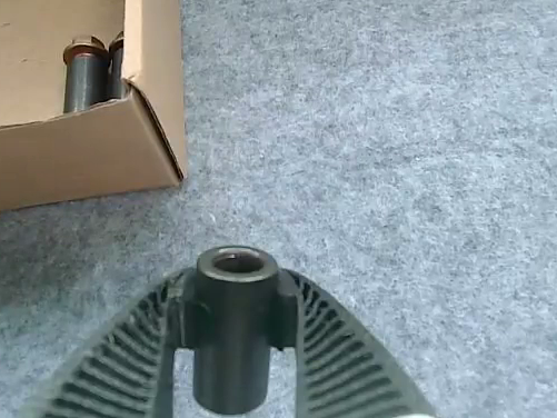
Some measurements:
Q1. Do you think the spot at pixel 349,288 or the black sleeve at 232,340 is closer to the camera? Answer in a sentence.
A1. Between the spot at pixel 349,288 and the black sleeve at 232,340, the one closer to the camera is the black sleeve at 232,340.

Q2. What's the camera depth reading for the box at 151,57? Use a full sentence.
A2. The distance from the camera to the box at 151,57 comes out to 17.0 centimetres.

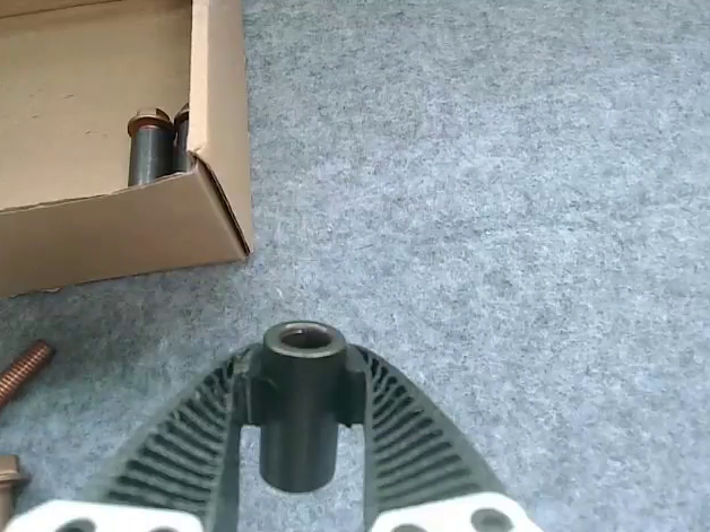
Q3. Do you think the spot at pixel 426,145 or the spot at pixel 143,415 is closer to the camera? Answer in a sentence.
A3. Between the spot at pixel 426,145 and the spot at pixel 143,415, the one closer to the camera is the spot at pixel 143,415.

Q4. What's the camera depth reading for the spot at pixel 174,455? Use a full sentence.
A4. The distance from the camera to the spot at pixel 174,455 comes out to 8.7 centimetres.

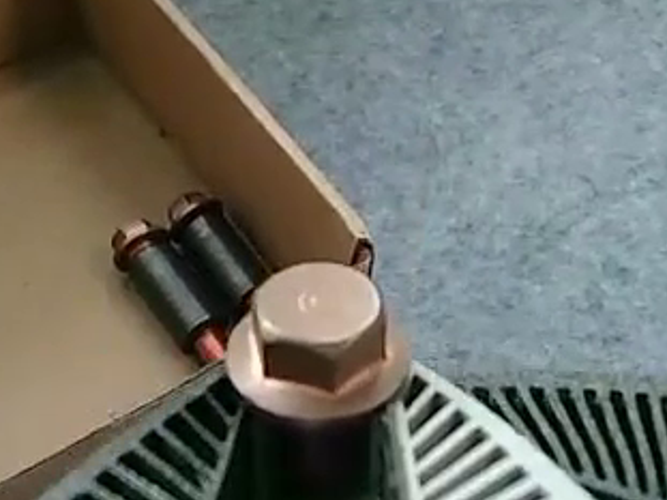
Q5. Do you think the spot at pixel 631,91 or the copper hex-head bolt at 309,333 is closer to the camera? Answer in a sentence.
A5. Between the spot at pixel 631,91 and the copper hex-head bolt at 309,333, the one closer to the camera is the copper hex-head bolt at 309,333.

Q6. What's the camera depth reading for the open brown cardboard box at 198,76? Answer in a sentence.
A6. The distance from the camera to the open brown cardboard box at 198,76 comes out to 31.0 centimetres.

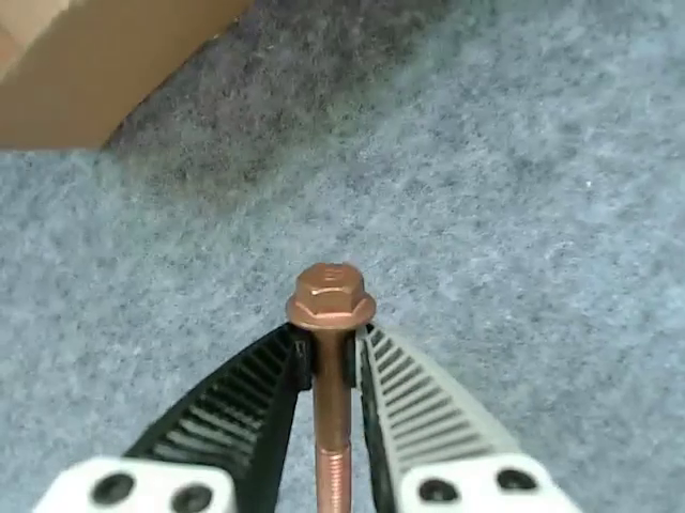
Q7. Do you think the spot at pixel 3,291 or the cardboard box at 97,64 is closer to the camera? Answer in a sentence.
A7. Between the spot at pixel 3,291 and the cardboard box at 97,64, the one closer to the camera is the cardboard box at 97,64.

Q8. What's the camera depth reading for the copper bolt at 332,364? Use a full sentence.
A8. The distance from the camera to the copper bolt at 332,364 comes out to 11.9 centimetres.

